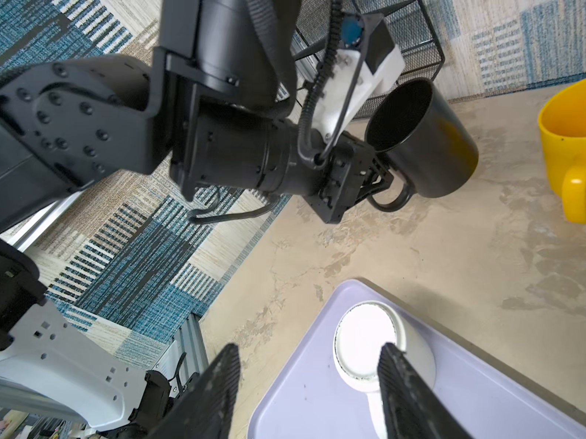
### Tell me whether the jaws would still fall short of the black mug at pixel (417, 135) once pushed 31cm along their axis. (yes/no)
No

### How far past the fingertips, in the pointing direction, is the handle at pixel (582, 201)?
13.4cm more.

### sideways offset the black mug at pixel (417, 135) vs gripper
10.2cm right to line up with the black mug at pixel (417, 135).

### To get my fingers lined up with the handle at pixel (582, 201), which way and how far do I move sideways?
That's 24.0cm right.

